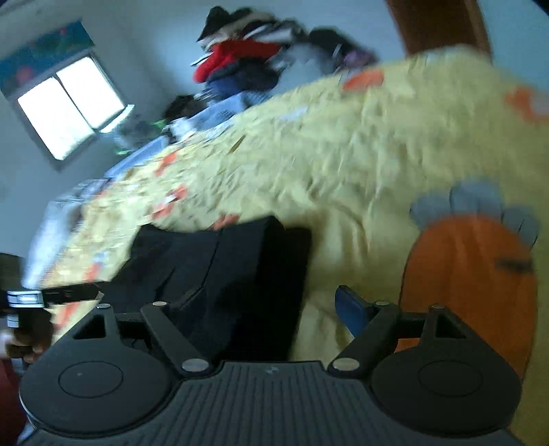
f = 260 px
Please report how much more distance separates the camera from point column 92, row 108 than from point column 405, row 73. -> 160 centimetres
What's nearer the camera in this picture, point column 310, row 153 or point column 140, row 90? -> point column 310, row 153
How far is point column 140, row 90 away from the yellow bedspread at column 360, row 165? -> 310 centimetres
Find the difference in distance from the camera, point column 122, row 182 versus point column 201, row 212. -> 51 centimetres
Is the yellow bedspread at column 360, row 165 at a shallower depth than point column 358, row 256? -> no
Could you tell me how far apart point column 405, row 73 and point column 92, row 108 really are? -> 281 centimetres
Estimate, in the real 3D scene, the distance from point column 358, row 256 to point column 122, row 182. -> 95 centimetres
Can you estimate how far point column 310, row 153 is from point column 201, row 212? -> 17 centimetres
